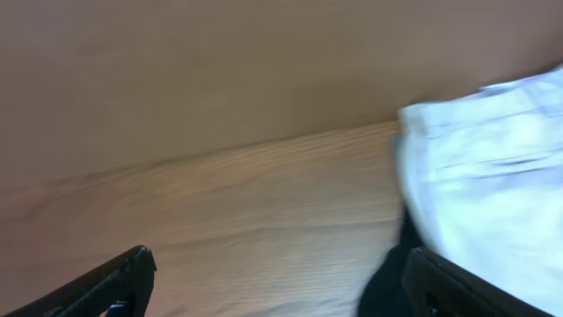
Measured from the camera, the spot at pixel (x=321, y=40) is 34cm away.
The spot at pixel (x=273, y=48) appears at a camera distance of 34cm.
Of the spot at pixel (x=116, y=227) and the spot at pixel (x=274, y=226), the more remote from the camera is the spot at pixel (x=116, y=227).
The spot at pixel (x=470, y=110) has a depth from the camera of 37cm.
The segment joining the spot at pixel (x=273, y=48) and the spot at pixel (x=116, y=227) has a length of 39cm.
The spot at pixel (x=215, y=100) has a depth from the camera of 41cm.
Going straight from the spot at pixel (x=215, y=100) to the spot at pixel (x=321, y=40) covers 17cm.
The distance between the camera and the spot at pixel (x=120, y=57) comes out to 33cm.
